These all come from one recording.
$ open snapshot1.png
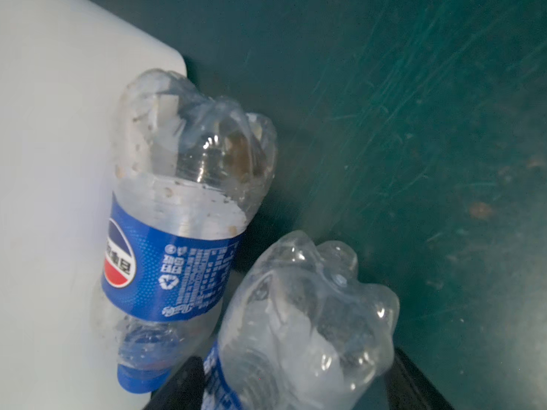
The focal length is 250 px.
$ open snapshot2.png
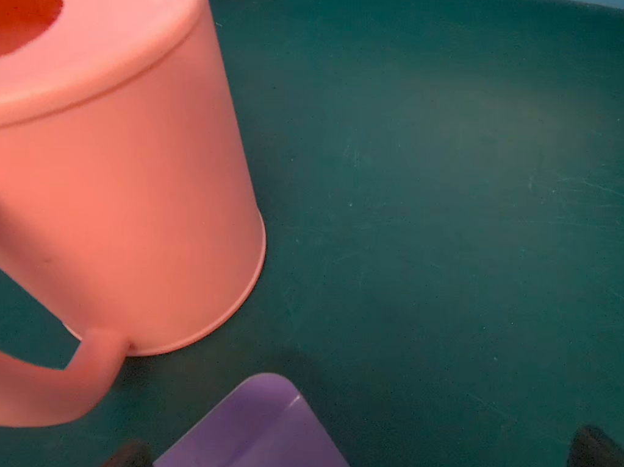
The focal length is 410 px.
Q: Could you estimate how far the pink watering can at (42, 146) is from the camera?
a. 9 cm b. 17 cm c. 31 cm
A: a.
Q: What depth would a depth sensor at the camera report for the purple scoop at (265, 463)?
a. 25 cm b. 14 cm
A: b.
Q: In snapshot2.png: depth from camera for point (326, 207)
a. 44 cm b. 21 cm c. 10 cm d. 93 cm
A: b.
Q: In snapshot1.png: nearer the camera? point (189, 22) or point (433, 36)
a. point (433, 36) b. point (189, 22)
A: a.
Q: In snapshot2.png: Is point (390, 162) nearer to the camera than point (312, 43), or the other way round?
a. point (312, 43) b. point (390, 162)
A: b.
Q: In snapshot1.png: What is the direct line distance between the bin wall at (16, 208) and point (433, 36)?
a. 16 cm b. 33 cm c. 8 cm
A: a.
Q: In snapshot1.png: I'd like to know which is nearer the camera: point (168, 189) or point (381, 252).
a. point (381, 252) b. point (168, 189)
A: b.
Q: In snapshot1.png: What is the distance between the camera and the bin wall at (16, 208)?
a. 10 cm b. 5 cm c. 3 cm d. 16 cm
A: a.
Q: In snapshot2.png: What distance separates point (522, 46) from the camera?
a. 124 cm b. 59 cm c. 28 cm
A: c.
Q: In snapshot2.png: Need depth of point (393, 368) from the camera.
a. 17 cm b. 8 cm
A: a.
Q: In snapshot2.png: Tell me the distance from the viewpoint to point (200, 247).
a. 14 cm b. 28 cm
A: a.
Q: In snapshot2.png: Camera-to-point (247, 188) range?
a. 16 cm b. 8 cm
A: a.
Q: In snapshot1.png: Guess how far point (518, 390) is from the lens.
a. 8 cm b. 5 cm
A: a.
